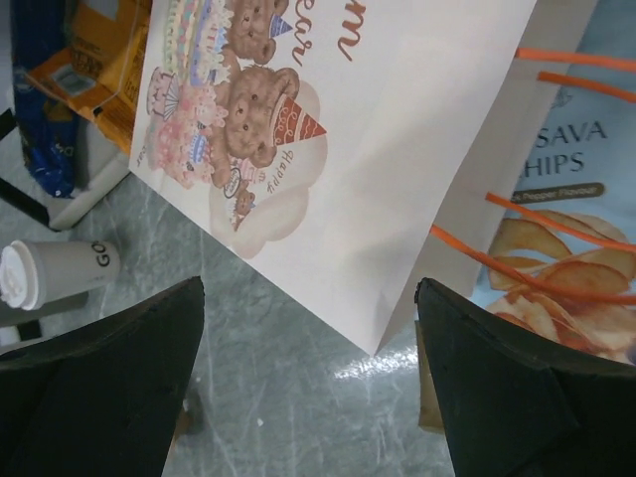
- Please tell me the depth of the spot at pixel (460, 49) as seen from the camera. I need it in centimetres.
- 15.5 centimeters
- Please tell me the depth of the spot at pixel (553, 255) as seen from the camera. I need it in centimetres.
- 24.1 centimeters
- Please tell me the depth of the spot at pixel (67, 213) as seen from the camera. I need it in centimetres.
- 58.8 centimeters
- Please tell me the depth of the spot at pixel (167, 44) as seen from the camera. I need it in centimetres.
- 27.5 centimeters
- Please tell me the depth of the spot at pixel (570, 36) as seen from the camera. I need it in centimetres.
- 21.5 centimeters
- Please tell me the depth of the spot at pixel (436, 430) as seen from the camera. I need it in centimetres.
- 29.6 centimeters
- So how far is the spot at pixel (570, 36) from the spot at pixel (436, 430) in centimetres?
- 27.7 centimeters
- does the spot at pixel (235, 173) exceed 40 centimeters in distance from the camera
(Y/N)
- N
